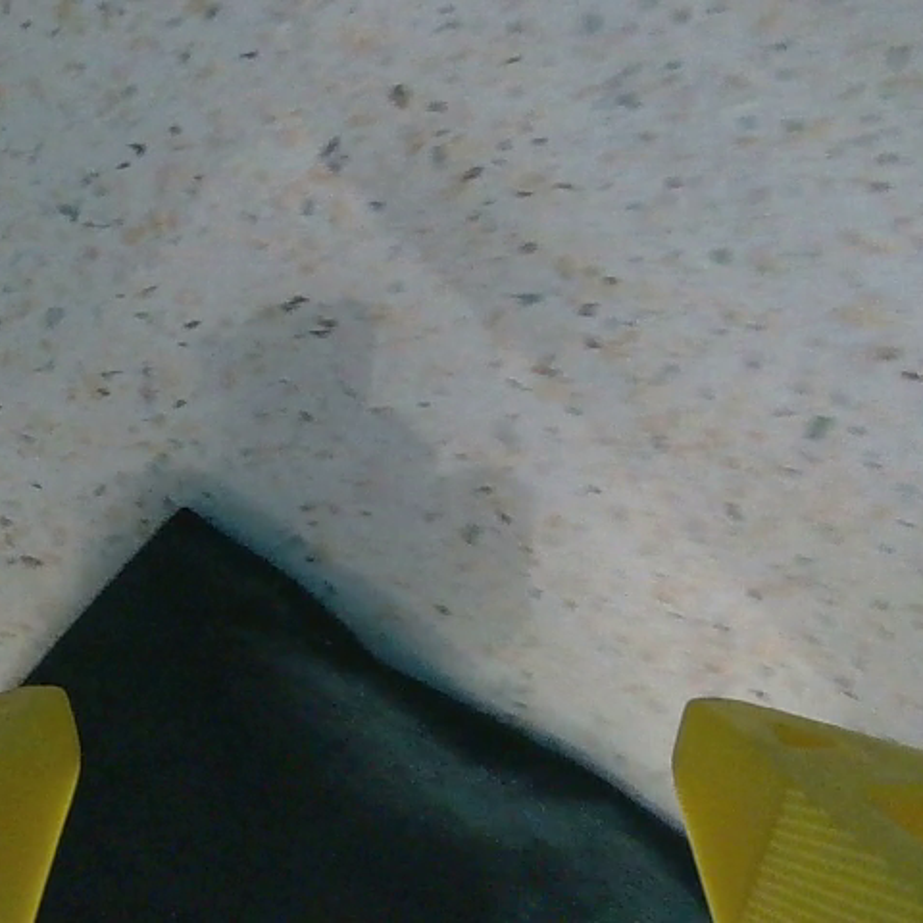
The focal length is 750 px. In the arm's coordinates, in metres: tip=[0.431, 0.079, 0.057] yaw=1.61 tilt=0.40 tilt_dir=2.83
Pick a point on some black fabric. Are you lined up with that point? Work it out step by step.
Black fabric: pixel (272, 777)
Where the gripper would land: (341, 625)
Error right in the image ≈ -0.013 m
Error up in the image ≈ -0.029 m
Image right, in the arm's axes = (cos(yaw), sin(yaw)) = (cos(1.61), sin(1.61)) = (-0.039, 0.999)
Image up, in the arm's axes = (-sin(yaw), cos(yaw)) = (-0.999, -0.039)
Move = error right * image right + error up * image up = -0.013 * (-0.039, 0.999) + (-0.029) * (-0.999, -0.039) = (0.029, -0.012) m
Goal = tip + move = (0.431, 0.079) + (0.029, -0.012) = (0.460, 0.067) m
Distance to move = sqrt(0.029^2 + (-0.012)^2) = 0.031 m
Lined up (within 0.02 m)? 0.031 >= 0.02, so no
